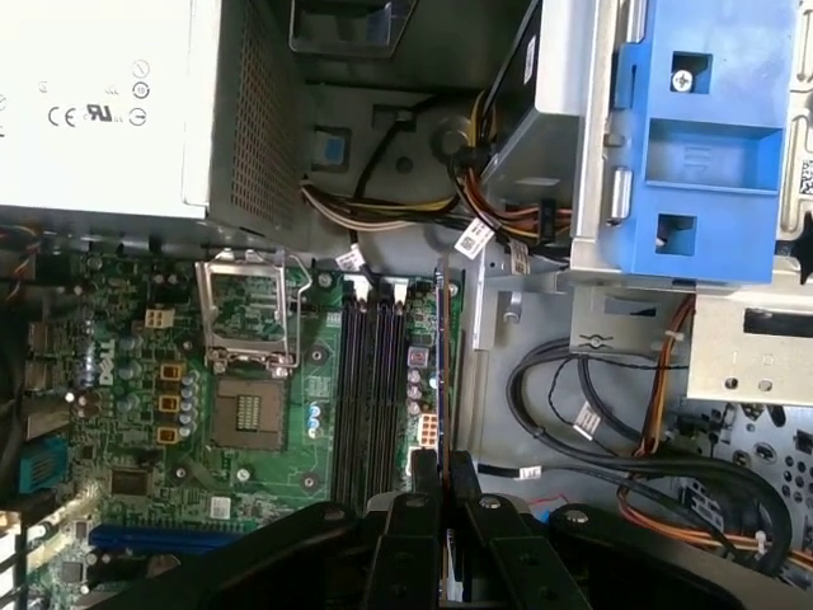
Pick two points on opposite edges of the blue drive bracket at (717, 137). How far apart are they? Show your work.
Physical size ≈ 4.5 cm
Endpoints: (612, 128), (783, 143)
Size in the image = sqrt((783 - 612)^2 + (143 - 128)^2) = 172 px
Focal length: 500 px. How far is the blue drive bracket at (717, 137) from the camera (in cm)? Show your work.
Depth = focal length * physical size / size in the image = 500 * 4.5 / 172 = 13.1 cm
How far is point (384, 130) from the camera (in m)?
0.294
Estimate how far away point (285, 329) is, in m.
0.274
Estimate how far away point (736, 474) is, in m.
0.242
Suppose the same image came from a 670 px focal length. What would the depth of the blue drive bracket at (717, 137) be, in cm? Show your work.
Depth = focal length * physical size / size in the image = 670 * 4.5 / 172 = 17.5 cm
